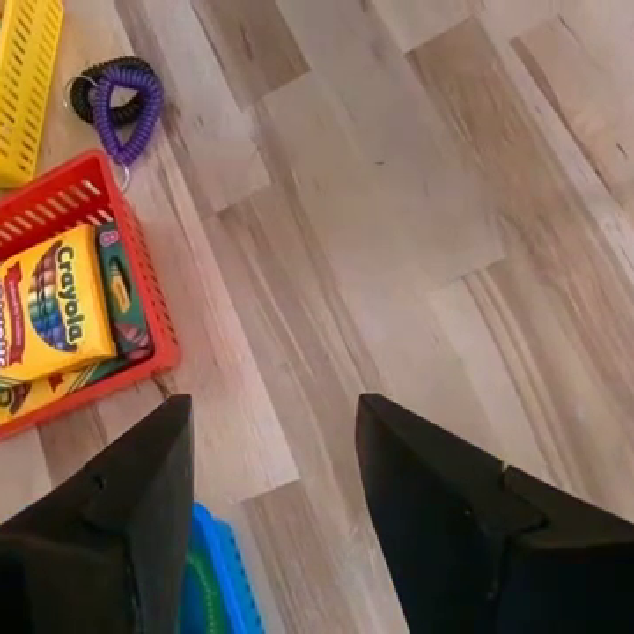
Q1. If the camera pans left, will the black coil keychain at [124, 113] drift toward the middle of the frame?
A1. yes

Q2. Which side of the frame, right or left, holds the black coil keychain?
A2. left

